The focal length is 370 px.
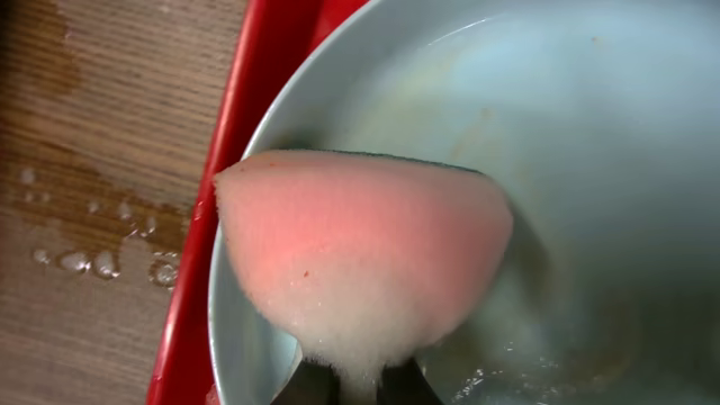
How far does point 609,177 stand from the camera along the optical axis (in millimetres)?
93

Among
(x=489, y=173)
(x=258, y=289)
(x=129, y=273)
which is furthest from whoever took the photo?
(x=129, y=273)

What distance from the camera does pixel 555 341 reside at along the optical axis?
10.0 centimetres

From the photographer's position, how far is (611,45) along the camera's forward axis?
87mm

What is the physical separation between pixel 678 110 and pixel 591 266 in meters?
0.043

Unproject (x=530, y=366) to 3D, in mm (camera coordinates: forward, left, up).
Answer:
(102, -47, -46)

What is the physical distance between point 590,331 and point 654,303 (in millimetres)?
18

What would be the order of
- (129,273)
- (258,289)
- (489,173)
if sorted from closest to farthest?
(258,289) < (489,173) < (129,273)

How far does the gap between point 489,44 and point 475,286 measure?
0.196 feet

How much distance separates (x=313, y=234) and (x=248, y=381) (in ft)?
0.179

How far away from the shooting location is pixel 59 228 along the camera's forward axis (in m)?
0.121

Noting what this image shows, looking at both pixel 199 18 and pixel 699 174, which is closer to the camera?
pixel 699 174

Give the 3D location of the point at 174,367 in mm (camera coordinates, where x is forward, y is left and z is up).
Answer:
(107, 55, -48)

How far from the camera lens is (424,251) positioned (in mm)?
74

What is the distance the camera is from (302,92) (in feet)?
0.290

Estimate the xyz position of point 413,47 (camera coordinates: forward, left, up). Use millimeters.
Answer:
(91, -13, 39)

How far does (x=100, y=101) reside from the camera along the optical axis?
0.116 m

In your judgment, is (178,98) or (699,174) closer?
(699,174)

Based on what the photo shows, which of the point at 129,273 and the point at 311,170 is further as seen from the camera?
the point at 129,273

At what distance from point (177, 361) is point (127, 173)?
0.061m

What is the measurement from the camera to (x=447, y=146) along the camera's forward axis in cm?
9.6

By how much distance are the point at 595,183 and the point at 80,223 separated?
0.157 m

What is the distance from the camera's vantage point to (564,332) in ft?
0.328
